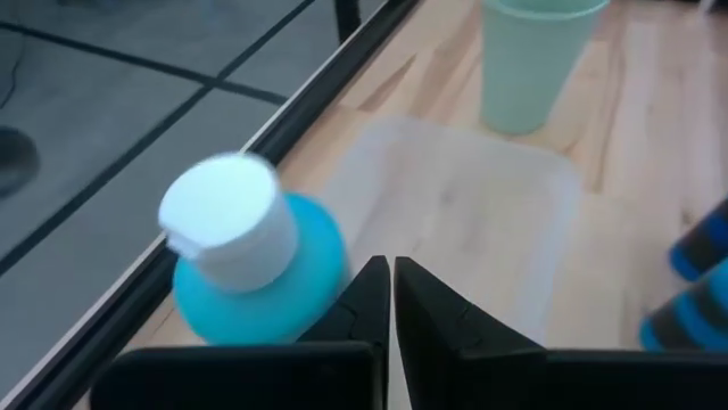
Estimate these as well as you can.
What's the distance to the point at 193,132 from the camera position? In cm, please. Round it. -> 172 centimeters or so.
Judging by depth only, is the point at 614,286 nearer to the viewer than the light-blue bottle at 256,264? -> No
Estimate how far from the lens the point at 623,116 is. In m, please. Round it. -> 0.31 meters.
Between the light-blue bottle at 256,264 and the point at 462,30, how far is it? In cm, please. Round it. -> roughly 42 centimeters
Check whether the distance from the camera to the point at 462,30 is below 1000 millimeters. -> Yes
